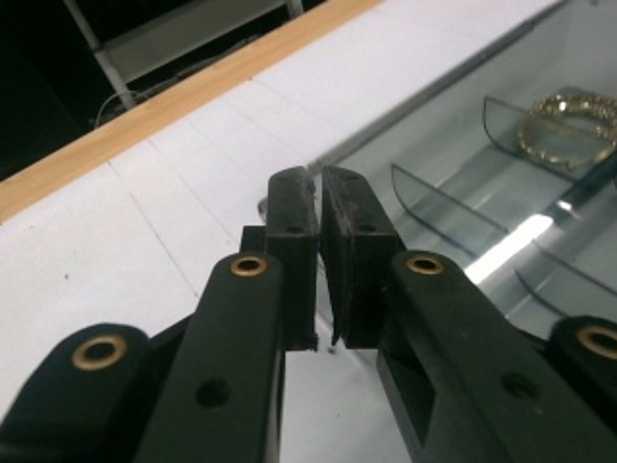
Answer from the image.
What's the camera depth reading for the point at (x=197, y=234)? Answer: 217 mm
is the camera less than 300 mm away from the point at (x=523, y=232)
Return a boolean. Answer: true
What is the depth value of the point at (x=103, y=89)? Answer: 1423 mm
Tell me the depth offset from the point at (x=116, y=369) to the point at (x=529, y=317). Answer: 92 mm
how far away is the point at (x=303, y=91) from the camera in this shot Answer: 286 mm
